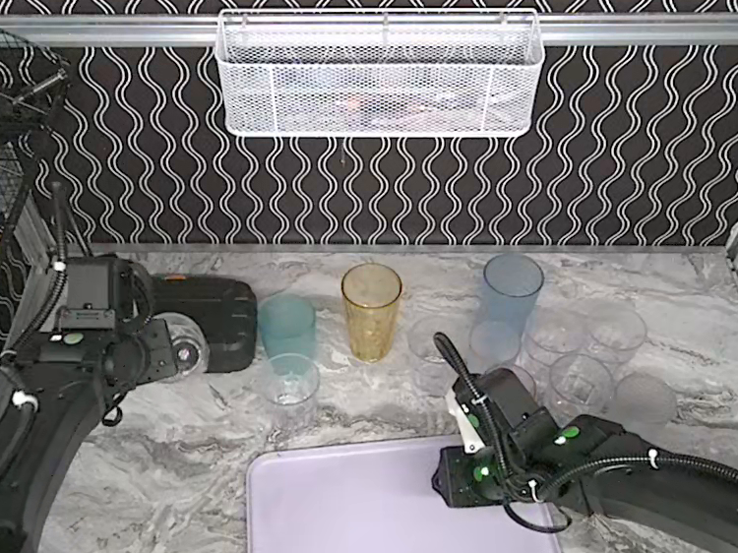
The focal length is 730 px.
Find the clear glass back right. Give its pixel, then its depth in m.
(616, 329), 1.070 m
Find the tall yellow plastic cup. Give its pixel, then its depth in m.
(372, 304), 0.975 m
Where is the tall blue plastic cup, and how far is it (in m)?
(512, 282), 0.994 m
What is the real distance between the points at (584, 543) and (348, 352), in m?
0.41
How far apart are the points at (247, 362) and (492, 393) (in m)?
0.47
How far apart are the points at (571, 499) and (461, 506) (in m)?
0.18
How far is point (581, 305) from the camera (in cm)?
116.3
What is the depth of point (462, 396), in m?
0.73
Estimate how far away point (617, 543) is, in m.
0.91
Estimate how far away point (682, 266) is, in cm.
121.3
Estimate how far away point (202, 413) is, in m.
1.03
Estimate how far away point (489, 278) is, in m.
1.01
